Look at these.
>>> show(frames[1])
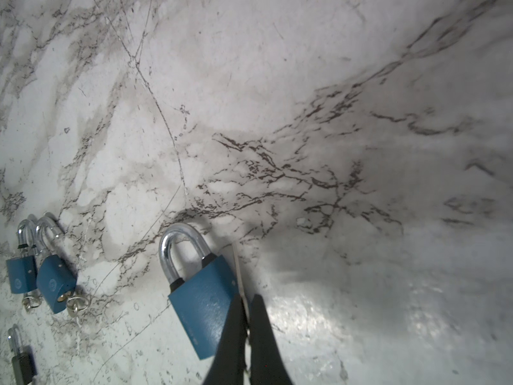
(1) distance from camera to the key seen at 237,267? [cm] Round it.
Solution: 12cm
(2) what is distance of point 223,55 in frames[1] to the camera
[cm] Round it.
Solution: 11cm
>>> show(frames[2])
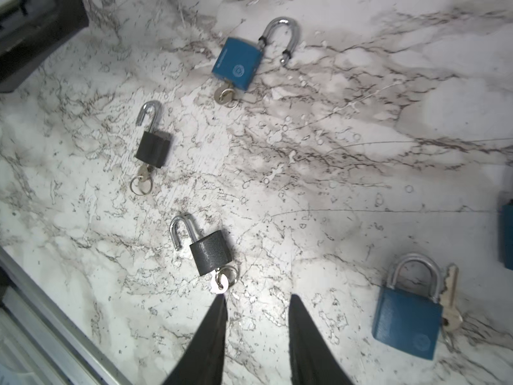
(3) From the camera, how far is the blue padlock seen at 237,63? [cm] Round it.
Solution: 19cm
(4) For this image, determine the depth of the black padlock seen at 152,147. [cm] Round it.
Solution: 21cm
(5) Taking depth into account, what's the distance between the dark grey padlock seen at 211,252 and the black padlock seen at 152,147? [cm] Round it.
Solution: 11cm
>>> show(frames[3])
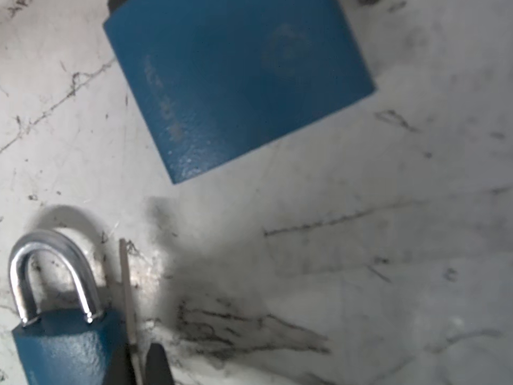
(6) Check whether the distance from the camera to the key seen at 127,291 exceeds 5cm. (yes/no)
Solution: Yes
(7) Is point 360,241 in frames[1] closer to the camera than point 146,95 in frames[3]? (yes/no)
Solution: No
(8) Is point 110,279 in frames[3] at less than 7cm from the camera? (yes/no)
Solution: No
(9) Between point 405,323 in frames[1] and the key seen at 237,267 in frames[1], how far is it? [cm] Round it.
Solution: 8cm
